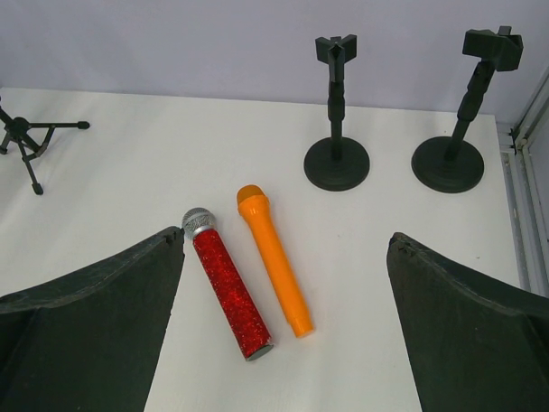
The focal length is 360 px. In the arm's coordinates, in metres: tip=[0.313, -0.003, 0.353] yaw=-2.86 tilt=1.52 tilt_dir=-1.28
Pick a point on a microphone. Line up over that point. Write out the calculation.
Microphone: pixel (247, 325)
Going straight down, the gripper lands at: (318, 380)
Gap right in the image ≈ -0.082 m
Gap up in the image ≈ 0.055 m
Image right, in the arm's axes = (cos(yaw), sin(yaw)) = (cos(-2.86), sin(-2.86)) = (-0.961, -0.278)
Image up, in the arm's axes = (-sin(yaw), cos(yaw)) = (0.278, -0.961)
Move = gap right * image right + gap up * image up = -0.082 * (-0.961, -0.278) + 0.055 * (0.278, -0.961) = (0.094, -0.030) m
Target = tip + move = (0.313, -0.003) + (0.094, -0.030) = (0.407, -0.033) m
Length of the move = sqrt(0.094^2 + (-0.030)^2) = 0.099 m
Lined up before the move (within 0.02 m)? 0.099 >= 0.02, so no
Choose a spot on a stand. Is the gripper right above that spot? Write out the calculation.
Stand: pixel (336, 163)
Going straight down, the gripper lands at: (318, 380)
Gap right in the image ≈ 0.043 m
Gap up in the image ≈ 0.313 m
Image right, in the arm's axes = (cos(yaw), sin(yaw)) = (cos(-2.86), sin(-2.86)) = (-0.961, -0.278)
Image up, in the arm's axes = (-sin(yaw), cos(yaw)) = (0.278, -0.961)
Move = gap right * image right + gap up * image up = 0.043 * (-0.961, -0.278) + 0.313 * (0.278, -0.961) = (0.046, -0.313) m
Target = tip + move = (0.313, -0.003) + (0.046, -0.313) = (0.359, -0.316) m
Length of the move = sqrt(0.046^2 + (-0.313)^2) = 0.316 m
Lined up (within 0.02 m)? 0.316 >= 0.02, so no
